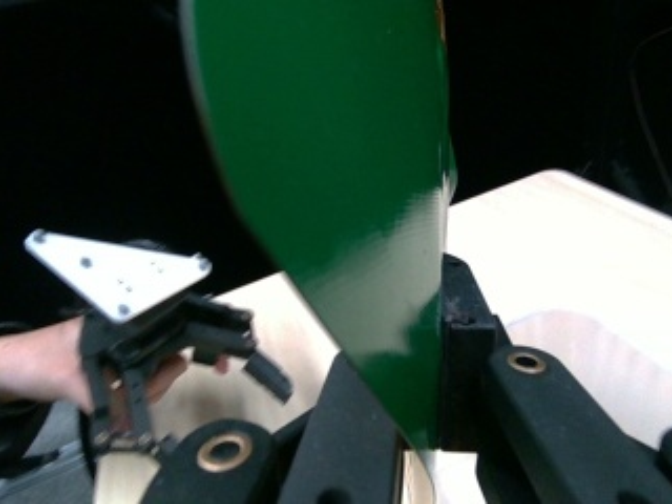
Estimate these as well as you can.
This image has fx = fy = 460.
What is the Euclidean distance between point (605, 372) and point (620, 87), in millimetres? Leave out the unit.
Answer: 1169
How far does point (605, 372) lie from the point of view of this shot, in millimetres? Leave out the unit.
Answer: 273
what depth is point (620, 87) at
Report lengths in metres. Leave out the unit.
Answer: 1.144
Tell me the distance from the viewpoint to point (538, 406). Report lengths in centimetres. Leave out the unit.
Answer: 5.8
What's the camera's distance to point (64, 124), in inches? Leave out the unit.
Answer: 30.2
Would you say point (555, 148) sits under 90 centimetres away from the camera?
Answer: no
